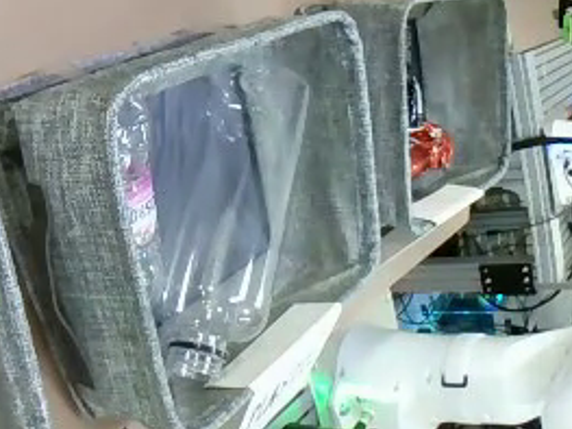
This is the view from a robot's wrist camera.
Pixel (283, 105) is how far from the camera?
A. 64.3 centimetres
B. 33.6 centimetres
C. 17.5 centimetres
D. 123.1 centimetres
A
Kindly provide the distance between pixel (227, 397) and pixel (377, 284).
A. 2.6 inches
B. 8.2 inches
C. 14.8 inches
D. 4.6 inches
C
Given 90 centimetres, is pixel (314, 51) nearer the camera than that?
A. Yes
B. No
A
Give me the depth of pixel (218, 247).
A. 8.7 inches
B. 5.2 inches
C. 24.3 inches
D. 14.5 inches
C
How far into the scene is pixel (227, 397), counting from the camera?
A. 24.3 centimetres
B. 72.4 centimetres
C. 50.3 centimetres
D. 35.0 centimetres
C
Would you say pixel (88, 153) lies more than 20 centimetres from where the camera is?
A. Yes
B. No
A
